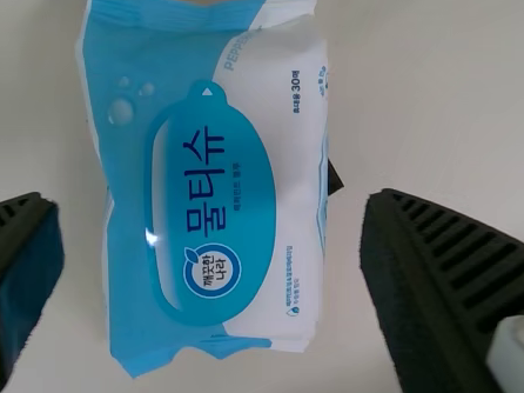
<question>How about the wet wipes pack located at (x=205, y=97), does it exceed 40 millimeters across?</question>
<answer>Yes</answer>
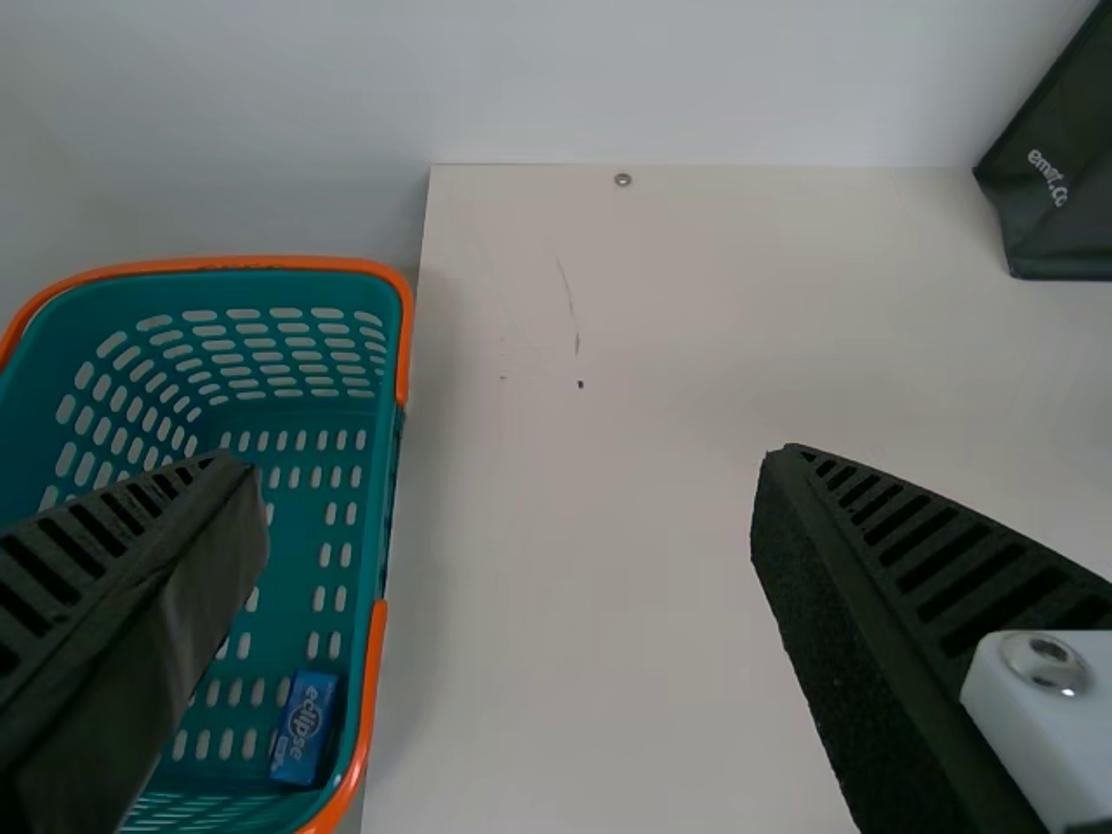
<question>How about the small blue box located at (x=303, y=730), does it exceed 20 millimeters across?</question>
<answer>Yes</answer>
